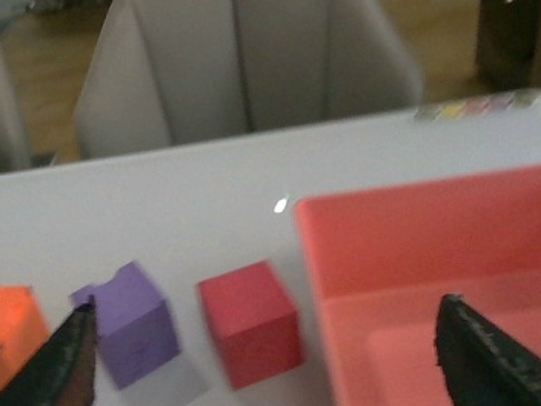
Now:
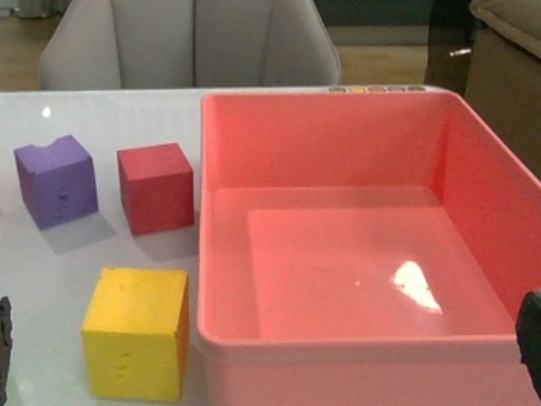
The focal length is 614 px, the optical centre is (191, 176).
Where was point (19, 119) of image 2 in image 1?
[65, 213]
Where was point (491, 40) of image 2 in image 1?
out of view
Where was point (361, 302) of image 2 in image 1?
out of view
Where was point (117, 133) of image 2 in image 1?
[181, 216]
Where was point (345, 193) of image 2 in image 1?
[482, 288]
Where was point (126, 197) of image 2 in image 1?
[220, 353]
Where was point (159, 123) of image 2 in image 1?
[227, 196]
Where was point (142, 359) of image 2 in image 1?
out of view
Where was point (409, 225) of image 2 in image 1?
out of view
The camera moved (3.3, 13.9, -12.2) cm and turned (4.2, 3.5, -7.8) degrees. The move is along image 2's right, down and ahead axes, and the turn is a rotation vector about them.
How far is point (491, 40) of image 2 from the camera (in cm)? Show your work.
Same point in image 1: out of view, so can't triangulate
Depth by eye ~ 166.6 cm
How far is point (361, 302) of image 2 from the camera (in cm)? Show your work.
Same point in image 1: out of view, so can't triangulate
Depth by eye ~ 48.2 cm
